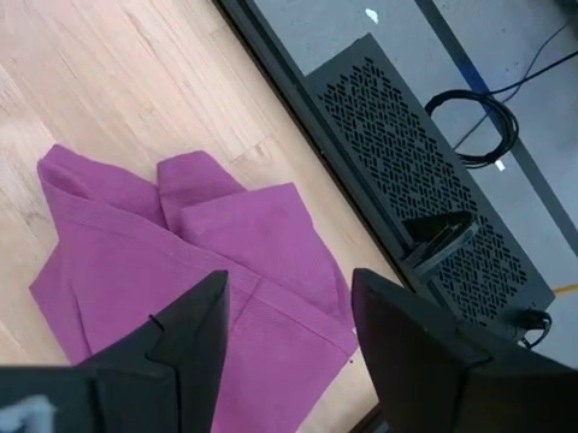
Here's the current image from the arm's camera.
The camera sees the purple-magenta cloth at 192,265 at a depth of 24.2 cm.
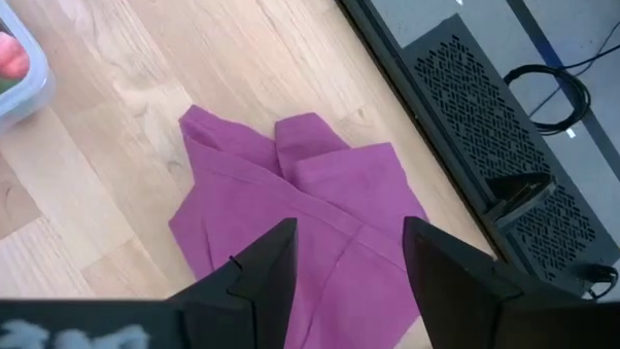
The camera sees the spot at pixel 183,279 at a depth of 26.5 cm.
